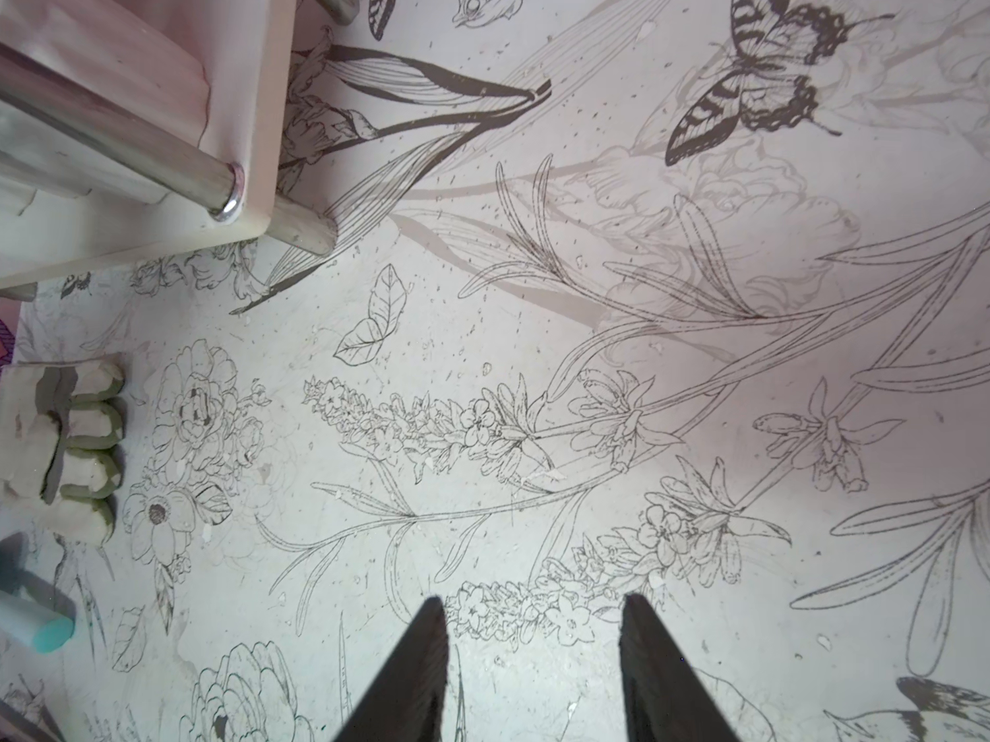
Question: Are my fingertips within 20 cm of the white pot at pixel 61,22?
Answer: no

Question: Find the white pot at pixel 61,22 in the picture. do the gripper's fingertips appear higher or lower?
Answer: lower

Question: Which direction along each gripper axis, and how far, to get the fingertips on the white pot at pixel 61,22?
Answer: 21.6 cm left, 13.0 cm up and 18.2 cm forward

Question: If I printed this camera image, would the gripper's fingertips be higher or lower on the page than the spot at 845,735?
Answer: higher

